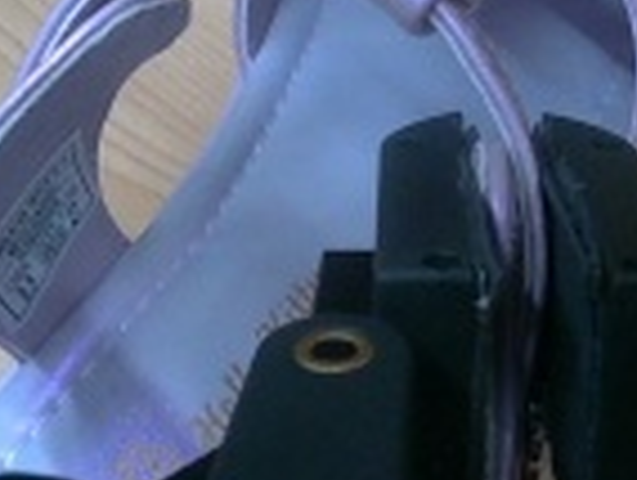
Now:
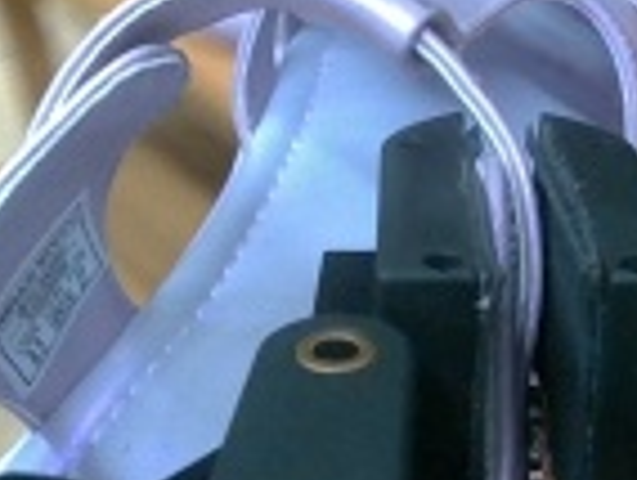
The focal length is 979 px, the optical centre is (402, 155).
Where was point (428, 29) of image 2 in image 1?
moved
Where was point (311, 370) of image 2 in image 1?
on the gripper
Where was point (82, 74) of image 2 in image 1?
moved
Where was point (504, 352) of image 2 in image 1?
moved
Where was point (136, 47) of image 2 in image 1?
moved
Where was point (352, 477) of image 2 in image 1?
on the gripper
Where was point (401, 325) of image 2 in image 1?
on the gripper
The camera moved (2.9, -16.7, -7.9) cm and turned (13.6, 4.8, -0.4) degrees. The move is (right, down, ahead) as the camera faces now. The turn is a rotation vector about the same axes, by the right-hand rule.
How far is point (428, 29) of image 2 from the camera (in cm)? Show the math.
Match in image 1: it moved, so can't triangulate
Estimated depth ~ 11.9 cm
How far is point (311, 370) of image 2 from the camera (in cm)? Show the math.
Match in image 1: it moves with the camera, so can't triangulate
Estimated depth ~ 7.1 cm
